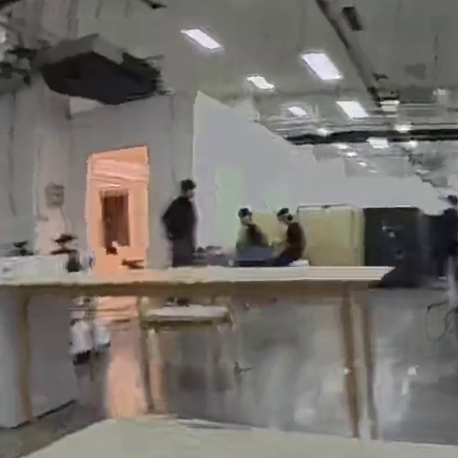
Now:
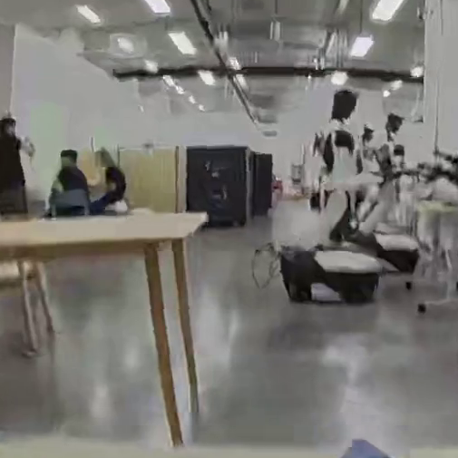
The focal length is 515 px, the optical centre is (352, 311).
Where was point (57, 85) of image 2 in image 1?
[236, 149]
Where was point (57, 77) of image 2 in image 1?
[236, 141]
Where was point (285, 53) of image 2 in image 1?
[451, 117]
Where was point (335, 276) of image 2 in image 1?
out of view
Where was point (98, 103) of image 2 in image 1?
[276, 166]
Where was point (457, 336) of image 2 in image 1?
out of view
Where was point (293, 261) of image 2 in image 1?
out of view
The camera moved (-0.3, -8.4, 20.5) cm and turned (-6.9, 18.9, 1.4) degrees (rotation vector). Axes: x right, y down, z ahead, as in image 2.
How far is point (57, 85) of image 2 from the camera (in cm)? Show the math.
Same point in image 1: (236, 149)
Lens distortion: too large to triangulate
Estimated depth: about 605.1 cm
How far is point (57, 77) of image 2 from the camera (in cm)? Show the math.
Same point in image 1: (236, 141)
Lens distortion: too large to triangulate
Estimated depth: about 601.5 cm
